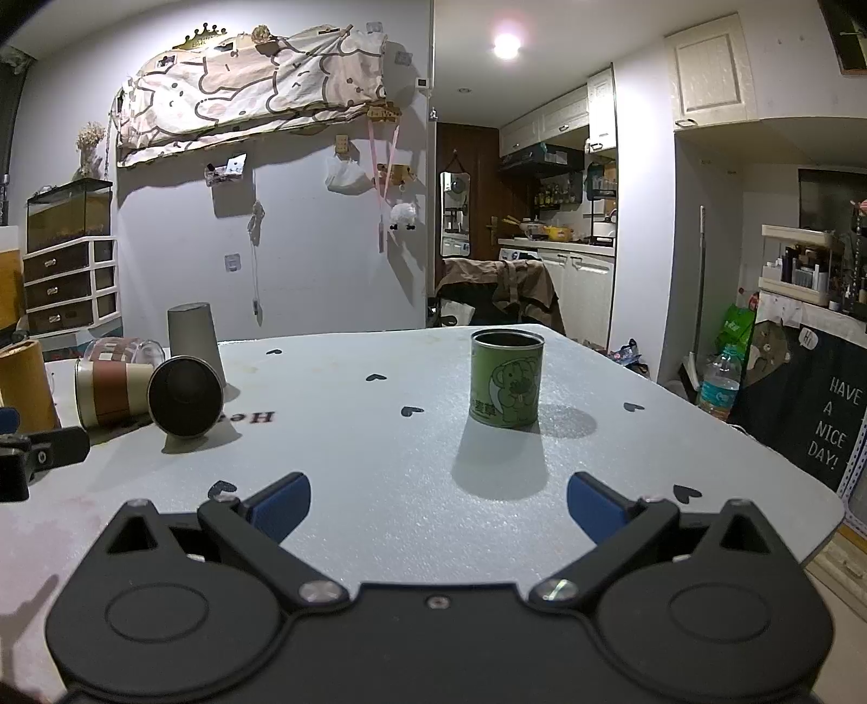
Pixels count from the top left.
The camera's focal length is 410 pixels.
Input: What would you say the width of the green cup seen at (x=507, y=355) is?
Output: 7.0 cm.
Input: Report the depth value at the green cup seen at (x=507, y=355).
Output: 37.8 cm.
